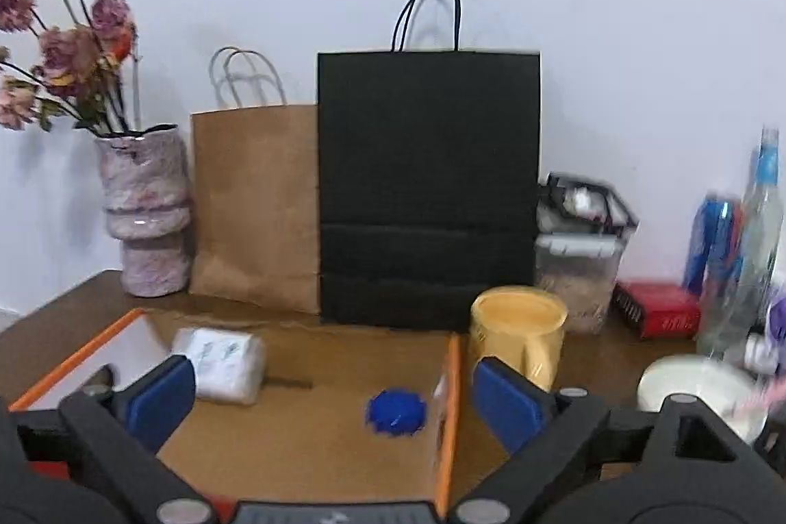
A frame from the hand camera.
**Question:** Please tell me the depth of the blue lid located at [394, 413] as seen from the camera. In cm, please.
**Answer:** The blue lid located at [394, 413] sits about 43.1 centimetres away.

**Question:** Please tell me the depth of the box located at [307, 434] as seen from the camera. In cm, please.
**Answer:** The box located at [307, 434] sits about 42.9 centimetres away.

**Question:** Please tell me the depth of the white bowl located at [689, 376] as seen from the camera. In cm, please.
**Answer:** The white bowl located at [689, 376] sits about 36.2 centimetres away.

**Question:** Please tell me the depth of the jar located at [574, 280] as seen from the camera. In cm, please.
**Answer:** The jar located at [574, 280] sits about 55.2 centimetres away.

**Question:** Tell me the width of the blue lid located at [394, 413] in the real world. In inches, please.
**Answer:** That'd be about 2.2 inches.

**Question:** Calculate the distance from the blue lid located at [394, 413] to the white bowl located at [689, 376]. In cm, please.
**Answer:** Around 27.2 centimetres.

